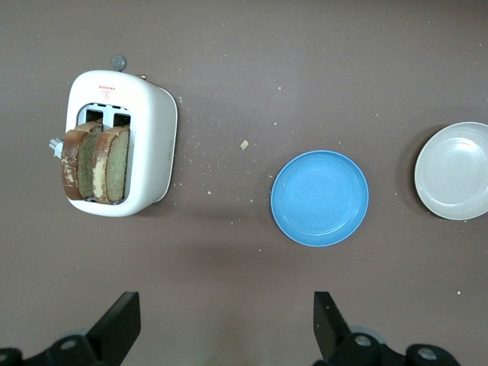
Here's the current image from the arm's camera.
[request] Side offset from my fingertips to the toasted bread slice @ x=77, y=155? Use mm. Leave out the unit. Count right as positive.
[reply] -209
[request] In the camera's picture, would you move the gripper up or down to point at the toasted bread slice @ x=77, y=155?
[reply] up
[request] How far must the end effector move forward until its tips are level with the toasted bread slice @ x=77, y=155? Use mm. Leave out the unit.
[reply] 223
